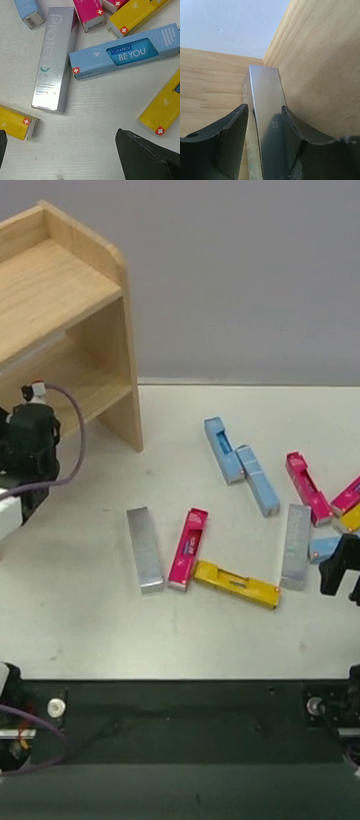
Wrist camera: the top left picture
Determine the physical width of the silver carton at pixel <55, 59>. Answer in inches. Round it.

Around 2 inches, I'd say.

What would a ruler say the silver carton at pixel <55, 59> is, lengthwise, in inches? Round it.

Roughly 7 inches at its longest.

